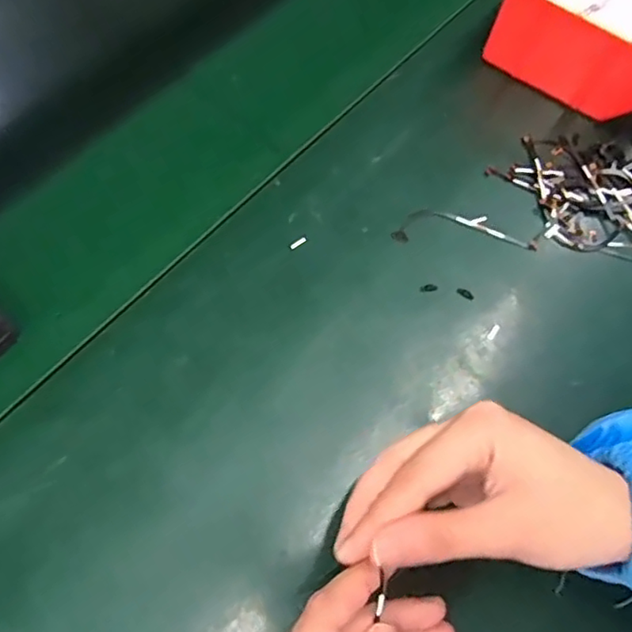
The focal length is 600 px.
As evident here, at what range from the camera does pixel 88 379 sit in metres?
0.325

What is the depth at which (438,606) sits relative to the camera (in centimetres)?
25.2

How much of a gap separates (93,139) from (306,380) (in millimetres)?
234

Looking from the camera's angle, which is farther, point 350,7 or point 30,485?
point 350,7

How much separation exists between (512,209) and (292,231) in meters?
0.144

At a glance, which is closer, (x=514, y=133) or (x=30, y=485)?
(x=30, y=485)

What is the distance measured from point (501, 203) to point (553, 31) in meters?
0.114

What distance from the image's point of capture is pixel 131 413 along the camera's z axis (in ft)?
1.047

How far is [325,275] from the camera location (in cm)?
36.4

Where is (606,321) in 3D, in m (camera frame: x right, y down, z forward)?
(0.173, 0.003, 0.368)

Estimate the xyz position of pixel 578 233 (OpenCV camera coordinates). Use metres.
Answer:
(0.167, -0.052, 0.392)

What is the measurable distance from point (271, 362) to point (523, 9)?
0.281 metres

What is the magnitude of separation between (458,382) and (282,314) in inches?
4.26

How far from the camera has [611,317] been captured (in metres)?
0.370

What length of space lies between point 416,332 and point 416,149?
0.449ft

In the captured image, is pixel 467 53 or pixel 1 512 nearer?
pixel 1 512

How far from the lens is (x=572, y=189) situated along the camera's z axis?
406 mm

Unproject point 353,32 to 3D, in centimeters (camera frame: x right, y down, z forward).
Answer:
(2.6, -20.4, 43.8)

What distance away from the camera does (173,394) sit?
1.074 ft

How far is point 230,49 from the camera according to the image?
42.3cm

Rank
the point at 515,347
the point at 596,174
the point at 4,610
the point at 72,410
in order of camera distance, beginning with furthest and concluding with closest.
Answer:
the point at 596,174 > the point at 515,347 > the point at 72,410 > the point at 4,610

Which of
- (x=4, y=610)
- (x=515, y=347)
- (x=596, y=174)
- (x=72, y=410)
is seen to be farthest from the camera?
(x=596, y=174)

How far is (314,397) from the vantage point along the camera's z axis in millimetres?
334
